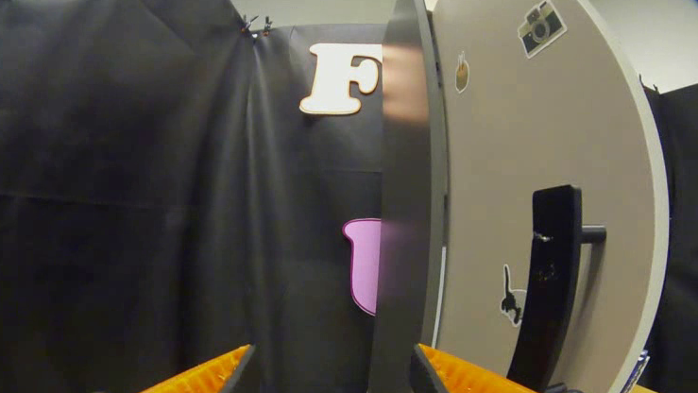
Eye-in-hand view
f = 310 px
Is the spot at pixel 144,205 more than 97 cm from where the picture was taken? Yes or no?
no
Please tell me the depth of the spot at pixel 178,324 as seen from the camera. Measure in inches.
18.6
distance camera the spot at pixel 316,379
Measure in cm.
73.0
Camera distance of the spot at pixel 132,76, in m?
0.346
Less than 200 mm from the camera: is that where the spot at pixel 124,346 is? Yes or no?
no
